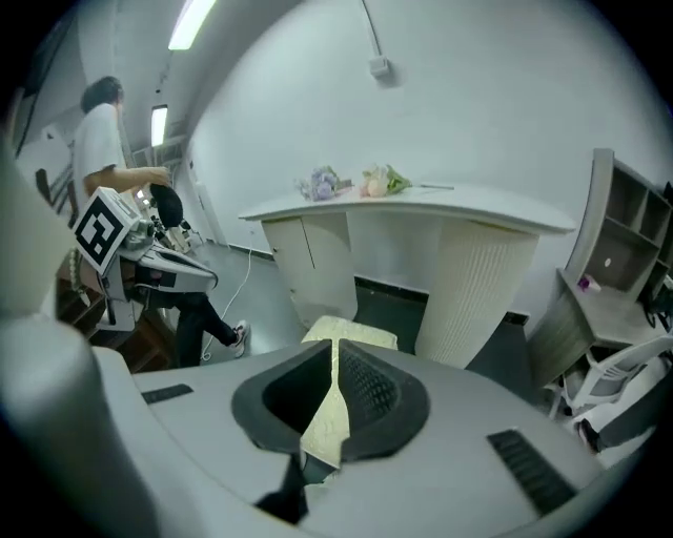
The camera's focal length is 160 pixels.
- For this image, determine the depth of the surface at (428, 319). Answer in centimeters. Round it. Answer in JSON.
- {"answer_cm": 56}
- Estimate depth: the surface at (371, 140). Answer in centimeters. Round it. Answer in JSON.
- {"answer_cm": 64}
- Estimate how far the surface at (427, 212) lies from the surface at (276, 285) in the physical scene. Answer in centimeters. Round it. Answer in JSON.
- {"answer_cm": 143}
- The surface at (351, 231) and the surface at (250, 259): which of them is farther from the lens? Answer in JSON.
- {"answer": "surface at (250, 259)"}
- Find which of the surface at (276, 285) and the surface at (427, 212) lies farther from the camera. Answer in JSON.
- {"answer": "surface at (276, 285)"}
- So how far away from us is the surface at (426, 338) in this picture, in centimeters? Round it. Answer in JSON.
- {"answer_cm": 58}
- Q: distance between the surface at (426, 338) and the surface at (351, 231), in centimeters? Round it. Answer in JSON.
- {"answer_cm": 75}
